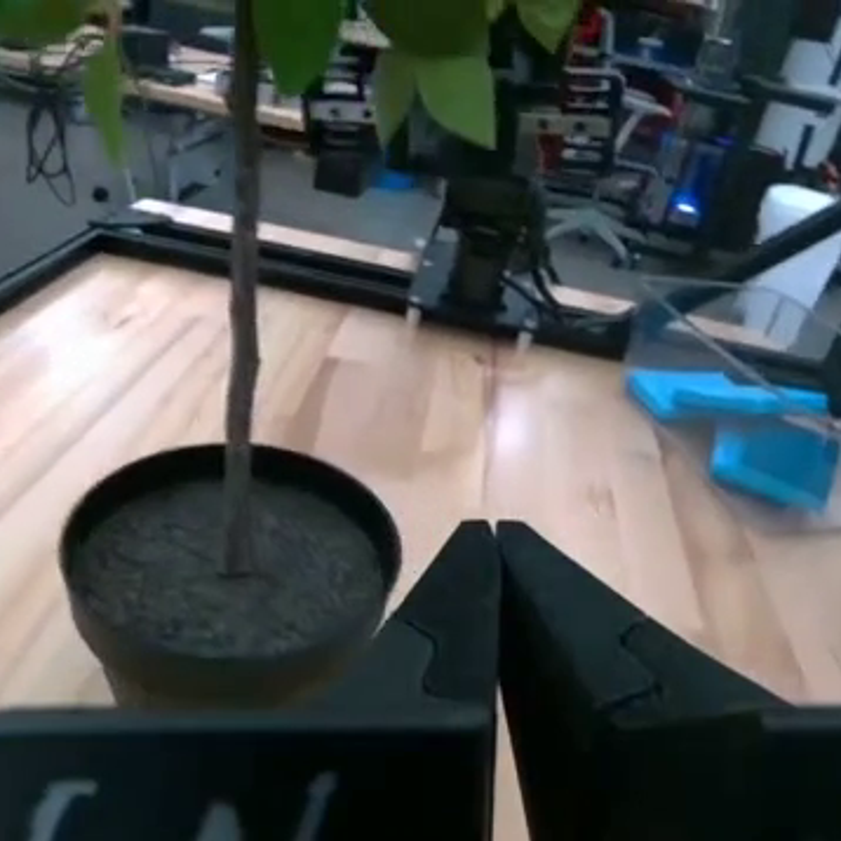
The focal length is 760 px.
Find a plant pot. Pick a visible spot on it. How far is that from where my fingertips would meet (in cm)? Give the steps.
Where the fingertips would meet: at (499, 563), depth ≈ 11.0 cm
Plant pot: at (205, 637), depth ≈ 25.2 cm
Forward = object depth - fingertip depth = 25.2 - 11.0 = 14.2 cm
Right of the fingertips ≈ -8.4 cm
Down from the fingertips ≈ 5.0 cm
Total distance = √(forward² + right² + down²) = √(14.2² + (-8.4)² + 5.0²) = 17.2 cm
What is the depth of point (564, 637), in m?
0.071
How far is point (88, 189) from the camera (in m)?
3.253
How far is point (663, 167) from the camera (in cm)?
362.1
